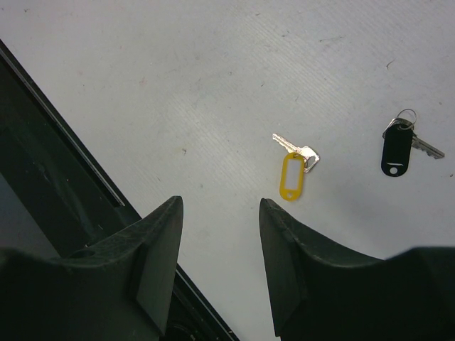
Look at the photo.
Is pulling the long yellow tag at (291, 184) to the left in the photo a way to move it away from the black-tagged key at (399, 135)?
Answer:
Yes.
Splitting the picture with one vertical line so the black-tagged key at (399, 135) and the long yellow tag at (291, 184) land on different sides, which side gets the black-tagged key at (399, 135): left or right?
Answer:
Right.
